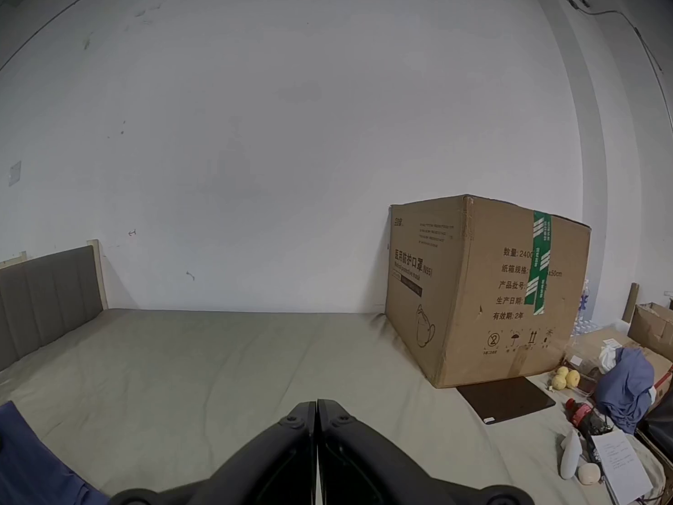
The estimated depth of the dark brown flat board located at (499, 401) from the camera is 0.529 m.
